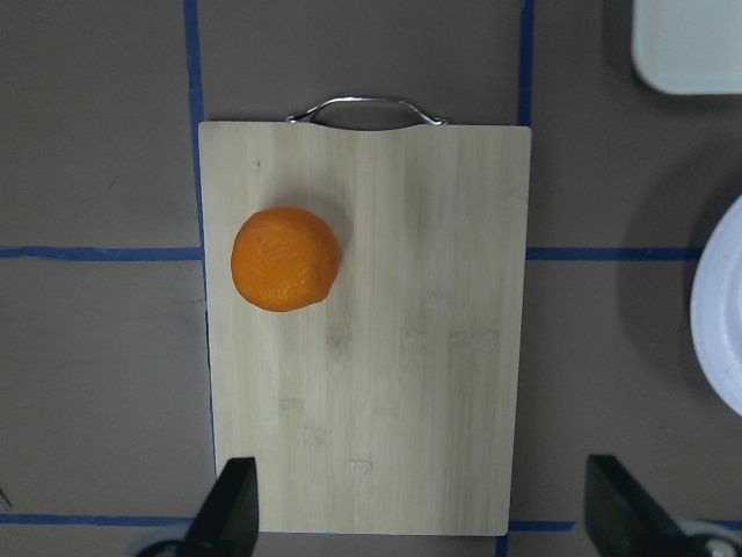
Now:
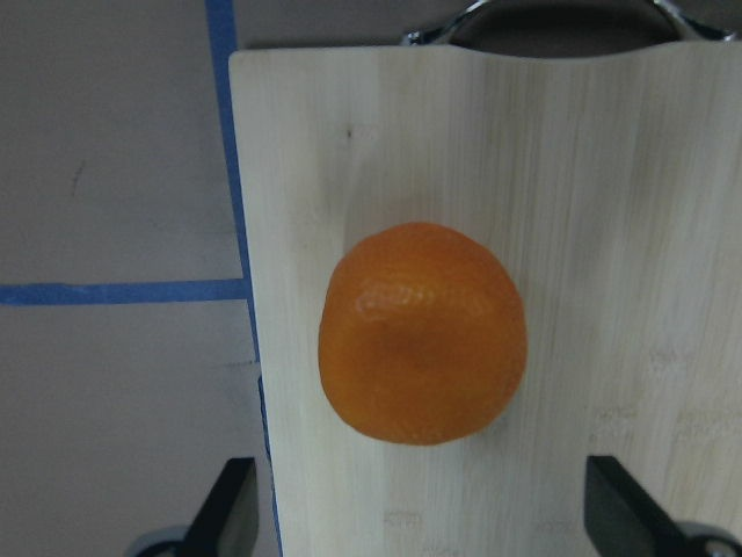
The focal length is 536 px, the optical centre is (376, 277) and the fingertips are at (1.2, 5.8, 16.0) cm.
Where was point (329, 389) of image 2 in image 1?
[235, 276]
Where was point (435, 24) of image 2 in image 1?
[302, 112]
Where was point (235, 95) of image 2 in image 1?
[201, 144]
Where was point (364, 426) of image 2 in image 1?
[250, 293]
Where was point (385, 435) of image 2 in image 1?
[260, 298]
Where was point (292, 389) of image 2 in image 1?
[225, 312]
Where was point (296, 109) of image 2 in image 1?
[231, 151]
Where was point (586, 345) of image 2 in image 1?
[391, 286]
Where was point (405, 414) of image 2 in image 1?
[270, 285]
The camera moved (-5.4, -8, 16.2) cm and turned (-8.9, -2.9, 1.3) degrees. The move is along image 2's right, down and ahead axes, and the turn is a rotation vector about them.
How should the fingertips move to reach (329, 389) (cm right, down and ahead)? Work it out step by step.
Same point in image 1: (235, 276)
Lens distortion: small
With the camera's turn undone = (235, 276) rotated by (8.9, 2.9, -1.3) degrees = (261, 195)
Disparity in y = 195 − 389 = -194 px
Pixels from centre = 195 − 277 = -82 px
Depth = (focal length × move down − pixels from centre × move ahead) / disparity = (536 × (-8) − (-82) × 16.2) / (-194) = (-4288 − (-1328.4)) / (-194) = -2959.6 / (-194) = 15.3 cm
Right of the camera = (x − centre x) × depth / focal length = (329 − 376) × 15.3 / 536 = -1.3 cm
Down from the camera = (y − centre y) × depth / focal length = (389 − 277) × 15.3 / 536 = 3.2 cm
From the fingertips = (right, down, depth) − fingertips = (-1.3, 3.2, 15.3) − (1.2, 5.8, 16.0) = (-2.5, -2.6, -0.7) cm
Between the fingers? no
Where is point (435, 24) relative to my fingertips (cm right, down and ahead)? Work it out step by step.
Same point in image 1: (302, 112)
Lens distortion: small
With the camera's turn undone = (302, 112) rotated by (8.9, 2.9, -1.3) degrees = (321, 18)
Disparity in x = 321 − 435 = -114 px
Pixels from centre = 321 − 376 = -55 px
Depth = (focal length × move right − pixels from centre × move ahead) / disparity = (536 × (-5.4) − (-55) × 16.2) / (-114) = (-2894.4 − (-891)) / (-114) = -2003.4 / (-114) = 17.6 cm
Right of the camera = (x − centre x) × depth / focal length = (435 − 376) × 17.6 / 536 = 1.9 cm
Down from the camera = (y − centre y) × depth / focal length = (24 − 277) × 17.6 / 536 = -8.3 cm
From the fingertips = (right, down, depth) − fingertips = (1.9, -8.3, 17.6) − (1.2, 5.8, 16.0) = (0.7, -14.1, 1.6) cm
Between the fingers? no
